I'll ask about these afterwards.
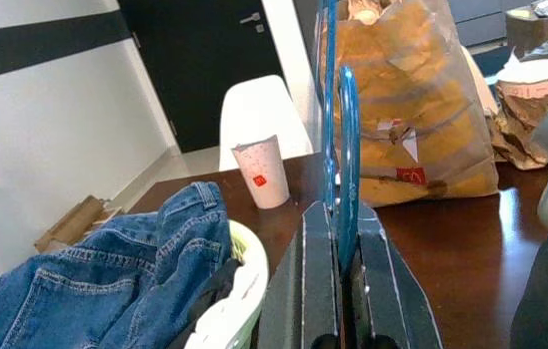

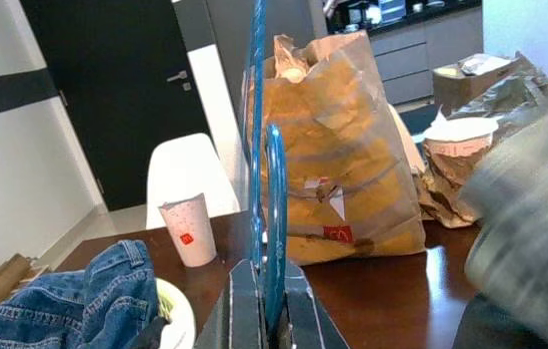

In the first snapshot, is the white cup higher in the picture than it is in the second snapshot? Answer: yes
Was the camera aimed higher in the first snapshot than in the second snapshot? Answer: no
